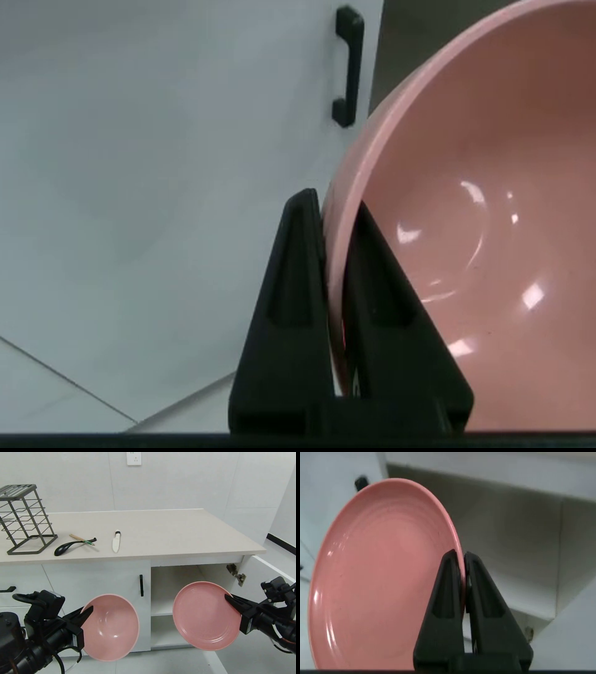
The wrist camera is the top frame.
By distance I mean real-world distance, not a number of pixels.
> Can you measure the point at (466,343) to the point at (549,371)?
About 0.031 m.
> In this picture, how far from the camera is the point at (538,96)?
About 0.139 m.
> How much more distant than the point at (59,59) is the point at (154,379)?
About 0.333 m.
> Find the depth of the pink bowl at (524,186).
About 0.162 m.
